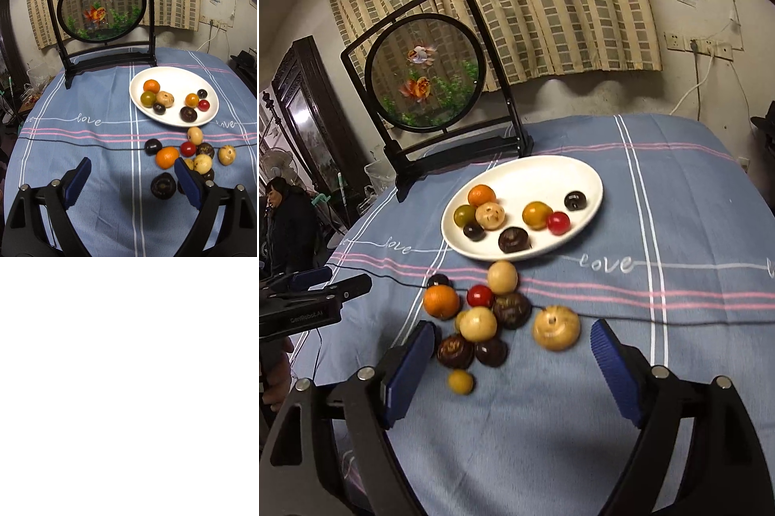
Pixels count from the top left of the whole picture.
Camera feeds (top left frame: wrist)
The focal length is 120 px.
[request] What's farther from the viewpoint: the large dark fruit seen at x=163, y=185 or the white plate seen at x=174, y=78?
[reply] the white plate
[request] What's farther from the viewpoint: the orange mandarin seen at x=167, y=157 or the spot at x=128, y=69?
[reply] the spot at x=128, y=69
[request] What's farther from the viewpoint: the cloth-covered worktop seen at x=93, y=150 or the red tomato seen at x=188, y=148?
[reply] the cloth-covered worktop
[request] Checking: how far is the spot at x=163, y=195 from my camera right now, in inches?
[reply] about 7.0 in
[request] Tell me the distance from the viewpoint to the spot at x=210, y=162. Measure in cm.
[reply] about 17.4 cm
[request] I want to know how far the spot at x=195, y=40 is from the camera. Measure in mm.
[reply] about 778 mm
